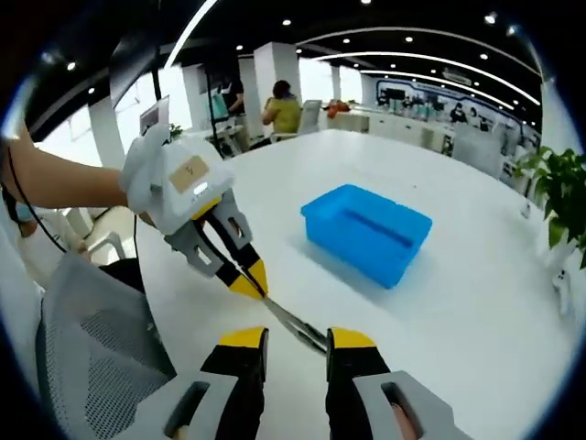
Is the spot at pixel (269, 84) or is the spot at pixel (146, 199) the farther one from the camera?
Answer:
spot at pixel (269, 84)
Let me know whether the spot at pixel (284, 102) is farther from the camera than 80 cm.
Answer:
Yes
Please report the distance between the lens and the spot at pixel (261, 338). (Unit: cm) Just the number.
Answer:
8.8
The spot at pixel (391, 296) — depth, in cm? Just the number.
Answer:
20.9
